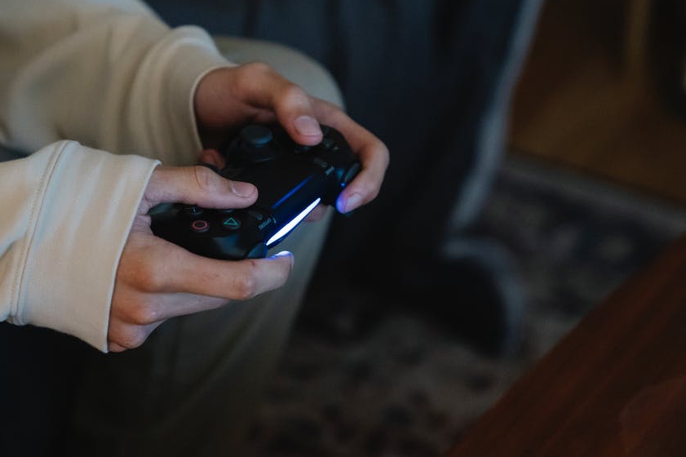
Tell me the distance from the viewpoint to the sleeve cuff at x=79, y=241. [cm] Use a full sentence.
The sleeve cuff at x=79, y=241 is at a depth of 79.7 cm.
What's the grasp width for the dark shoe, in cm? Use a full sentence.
Width-wise, the dark shoe comes in at 10.5 cm.
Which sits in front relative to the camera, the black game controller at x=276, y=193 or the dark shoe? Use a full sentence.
When the black game controller at x=276, y=193 and the dark shoe are compared by distance to the camera, the closer is the black game controller.
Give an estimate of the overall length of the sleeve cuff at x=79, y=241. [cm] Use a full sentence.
Judging from the image, the sleeve cuff at x=79, y=241 is about 10.5 cm long.
